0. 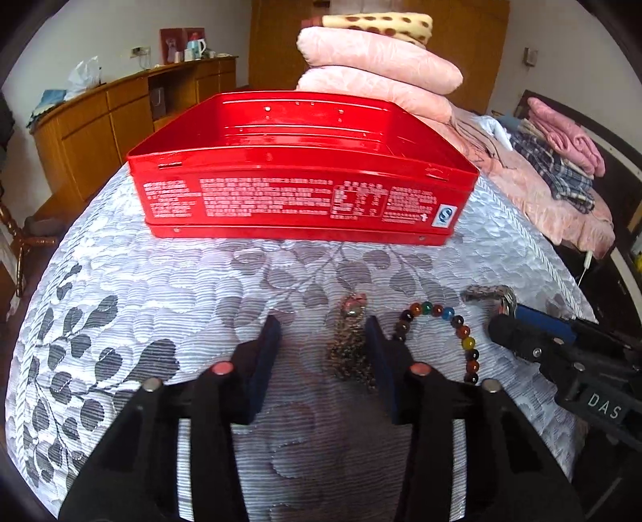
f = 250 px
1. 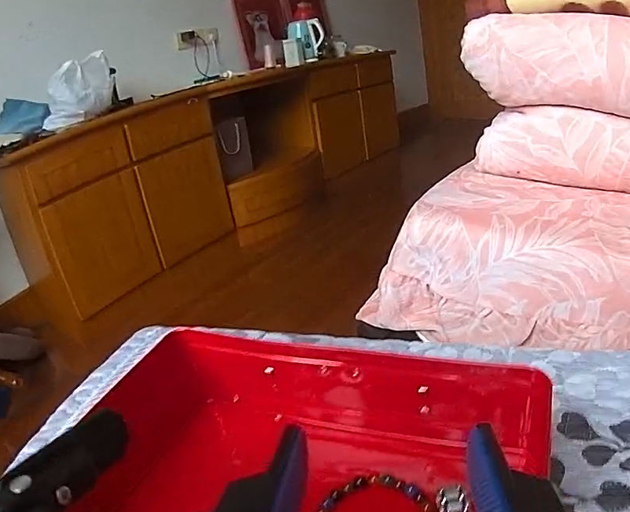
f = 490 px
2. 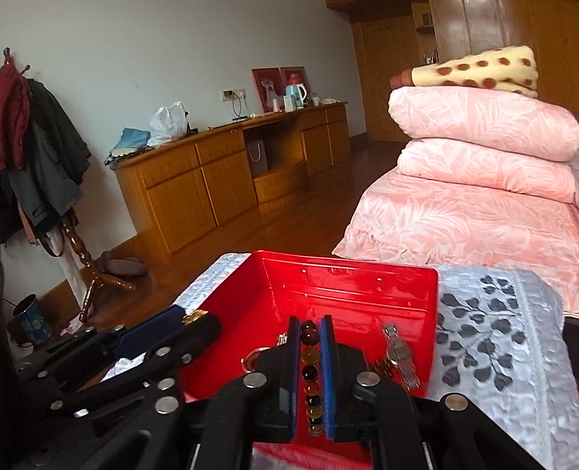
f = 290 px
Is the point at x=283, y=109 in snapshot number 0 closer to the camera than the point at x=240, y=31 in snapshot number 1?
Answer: yes
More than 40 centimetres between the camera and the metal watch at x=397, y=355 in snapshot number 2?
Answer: no
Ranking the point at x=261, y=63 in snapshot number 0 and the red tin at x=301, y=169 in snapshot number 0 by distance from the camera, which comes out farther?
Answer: the point at x=261, y=63 in snapshot number 0
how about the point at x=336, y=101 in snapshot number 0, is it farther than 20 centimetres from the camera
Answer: yes
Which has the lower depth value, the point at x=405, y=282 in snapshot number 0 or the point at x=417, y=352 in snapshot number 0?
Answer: the point at x=417, y=352 in snapshot number 0
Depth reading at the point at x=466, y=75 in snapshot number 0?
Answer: approx. 210.3 centimetres
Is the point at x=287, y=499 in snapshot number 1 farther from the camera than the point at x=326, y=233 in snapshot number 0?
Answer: no
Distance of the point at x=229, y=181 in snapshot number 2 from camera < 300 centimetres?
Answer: yes
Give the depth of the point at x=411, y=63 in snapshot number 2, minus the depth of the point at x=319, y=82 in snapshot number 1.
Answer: 77.0 centimetres
